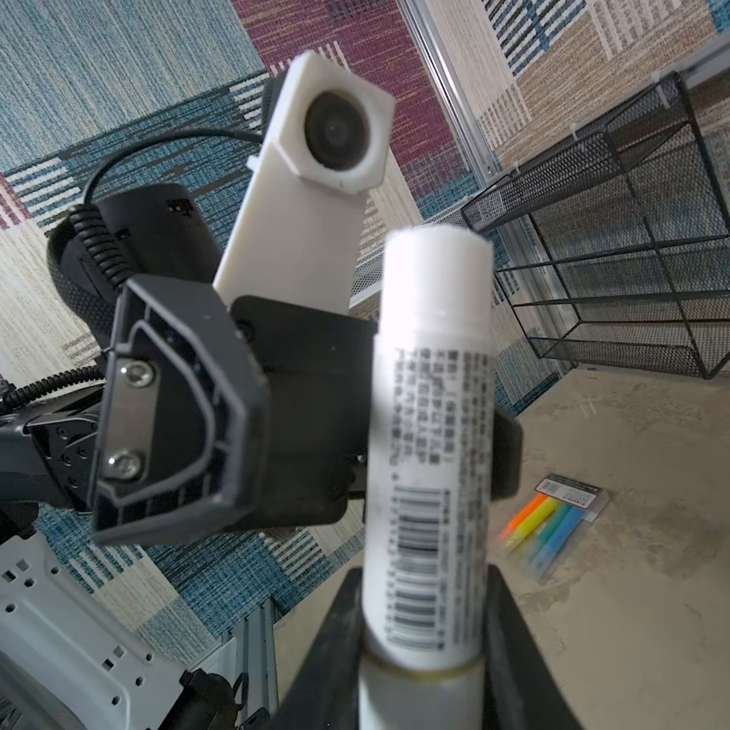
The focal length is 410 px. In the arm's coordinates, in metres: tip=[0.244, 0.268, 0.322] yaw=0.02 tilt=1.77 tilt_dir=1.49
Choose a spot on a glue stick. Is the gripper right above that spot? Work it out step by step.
Glue stick: at (431, 410)
Going straight down, the gripper lands: below the image
Error right in the image: about 0.024 m
Error up in the image: about -0.015 m (measured parallel to the ground, though from here the point appears above the landing spot)
Image right, in the arm's axes = (cos(yaw), sin(yaw)) = (cos(0.02), sin(0.02)) = (1.000, 0.020)
Image up, in the arm's axes = (-sin(yaw), cos(yaw)) = (-0.020, 1.000)
Move = error right * image right + error up * image up = 0.024 * (1.000, 0.020) + (-0.015) * (-0.020, 1.000) = (0.024, -0.015) m
Goal = tip + move = (0.244, 0.268) + (0.024, -0.015) = (0.268, 0.253) m
Distance to move = sqrt(0.024^2 + (-0.015)^2) = 0.028 m
Lined up (within 0.02 m)? 0.028 >= 0.02, so no
